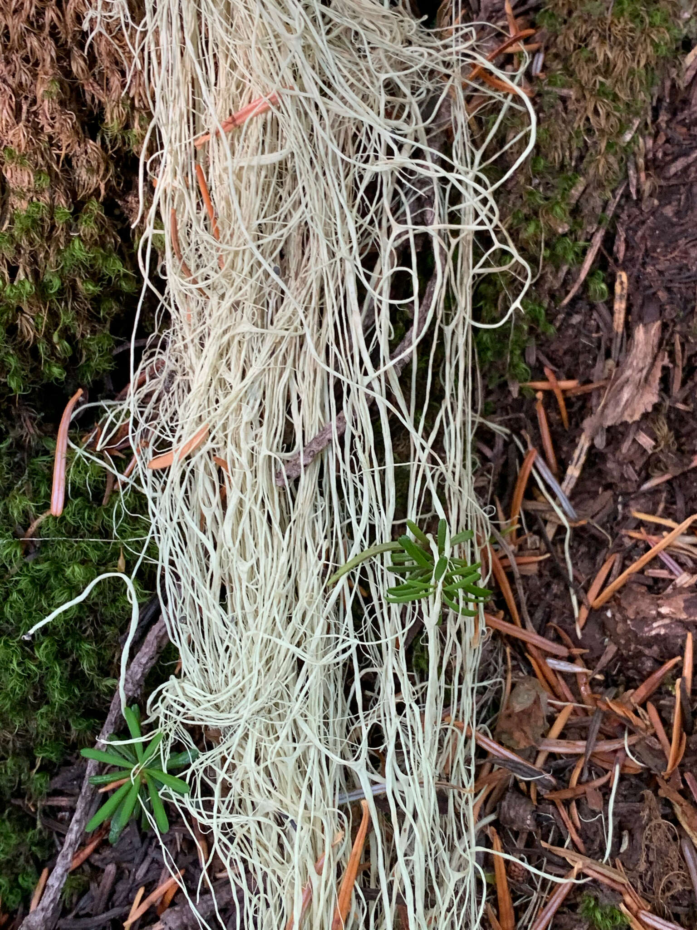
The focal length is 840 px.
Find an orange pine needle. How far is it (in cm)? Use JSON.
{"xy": [62, 457], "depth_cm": 16.6}
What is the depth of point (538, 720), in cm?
16.2
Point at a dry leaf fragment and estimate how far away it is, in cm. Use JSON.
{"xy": [523, 715], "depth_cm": 16.2}
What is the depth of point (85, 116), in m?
0.158
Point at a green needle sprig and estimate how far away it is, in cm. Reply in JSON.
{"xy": [428, 568], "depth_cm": 14.6}
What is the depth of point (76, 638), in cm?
16.4
